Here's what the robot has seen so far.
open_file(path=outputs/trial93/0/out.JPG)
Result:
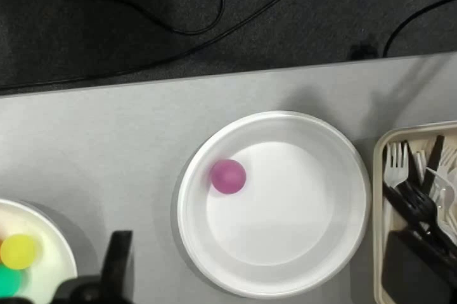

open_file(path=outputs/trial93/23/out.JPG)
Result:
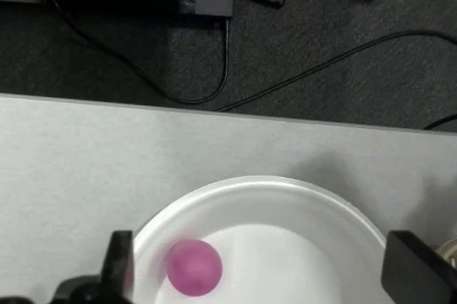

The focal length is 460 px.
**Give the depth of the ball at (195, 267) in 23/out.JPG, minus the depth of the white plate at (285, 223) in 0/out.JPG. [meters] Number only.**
-0.248

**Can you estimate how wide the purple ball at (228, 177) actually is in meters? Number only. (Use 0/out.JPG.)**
0.042

